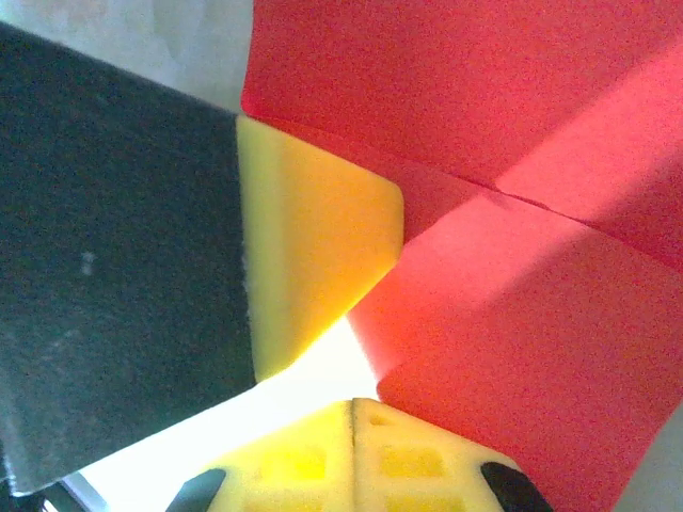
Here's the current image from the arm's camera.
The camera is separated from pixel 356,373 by 0.102 m.
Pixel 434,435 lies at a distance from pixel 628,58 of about 0.066 m.
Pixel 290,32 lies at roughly 0.087 m from the camera.
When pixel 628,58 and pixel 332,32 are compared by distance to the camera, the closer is pixel 628,58.
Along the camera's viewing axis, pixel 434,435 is 0.073 m out.
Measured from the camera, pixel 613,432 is 0.071 m away.
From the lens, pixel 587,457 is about 0.075 m away.
